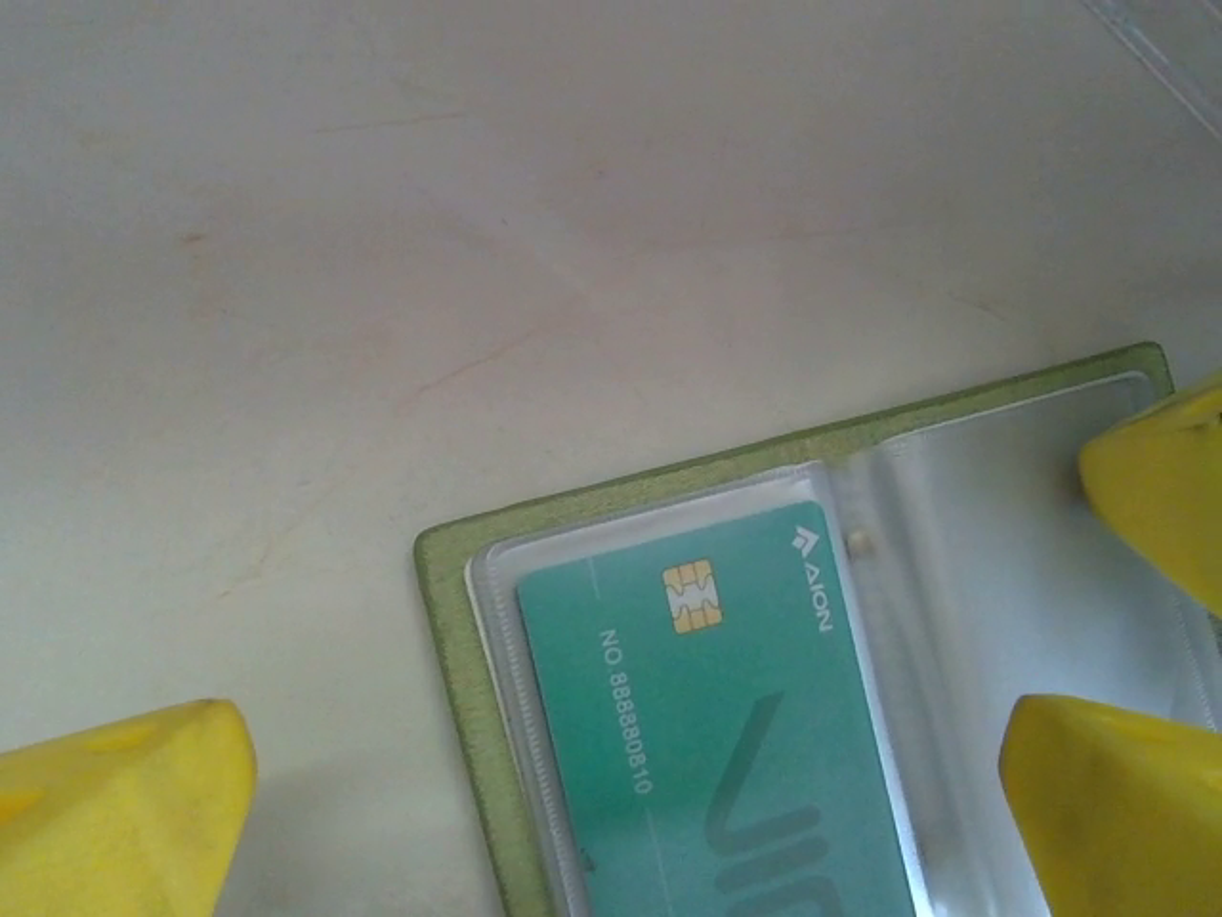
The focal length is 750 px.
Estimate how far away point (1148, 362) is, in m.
0.156
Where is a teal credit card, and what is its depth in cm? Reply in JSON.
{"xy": [701, 686], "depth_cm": 12.4}
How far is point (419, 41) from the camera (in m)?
0.133
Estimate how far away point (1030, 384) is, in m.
0.150
